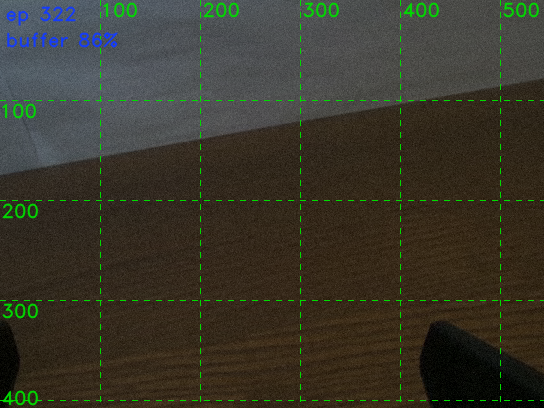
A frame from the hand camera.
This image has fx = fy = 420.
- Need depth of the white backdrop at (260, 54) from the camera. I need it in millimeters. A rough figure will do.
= 585
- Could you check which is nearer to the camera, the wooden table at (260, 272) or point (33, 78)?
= wooden table at (260, 272)
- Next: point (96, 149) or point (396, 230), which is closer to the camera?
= point (396, 230)
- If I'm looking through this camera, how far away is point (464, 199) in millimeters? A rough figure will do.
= 447
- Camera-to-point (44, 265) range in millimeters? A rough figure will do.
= 403
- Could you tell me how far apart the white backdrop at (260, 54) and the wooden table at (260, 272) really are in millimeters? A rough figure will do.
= 341
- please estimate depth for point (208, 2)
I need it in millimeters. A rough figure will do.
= 536
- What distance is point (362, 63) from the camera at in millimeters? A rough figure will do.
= 624
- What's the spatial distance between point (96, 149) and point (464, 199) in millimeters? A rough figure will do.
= 489
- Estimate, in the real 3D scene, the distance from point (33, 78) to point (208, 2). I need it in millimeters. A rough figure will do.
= 257
